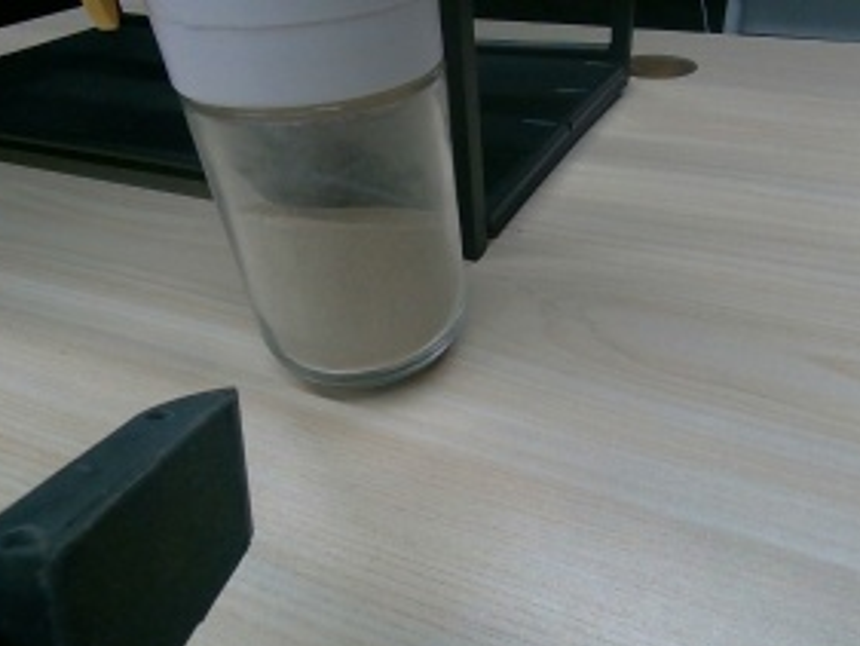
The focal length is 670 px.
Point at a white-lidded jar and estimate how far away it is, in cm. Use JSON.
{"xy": [304, 75], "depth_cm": 13.9}
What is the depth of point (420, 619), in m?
0.144
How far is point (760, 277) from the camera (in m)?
0.240
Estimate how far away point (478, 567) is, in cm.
15.3
